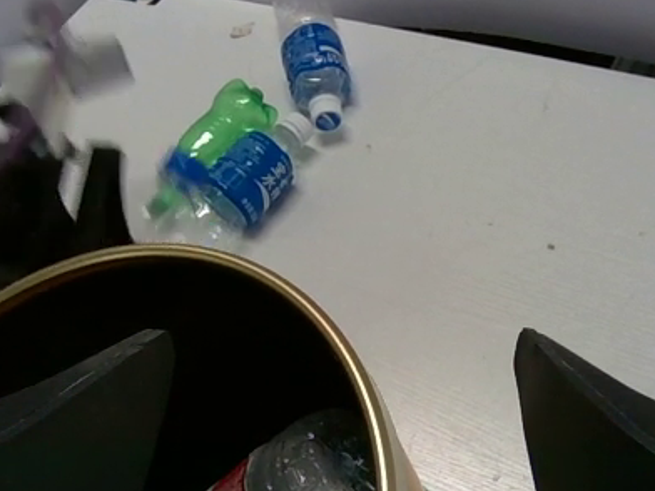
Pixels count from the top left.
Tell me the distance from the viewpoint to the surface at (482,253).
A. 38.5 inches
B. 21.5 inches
B. 21.5 inches
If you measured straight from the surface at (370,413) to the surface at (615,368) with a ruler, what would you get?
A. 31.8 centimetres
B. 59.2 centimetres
A. 31.8 centimetres
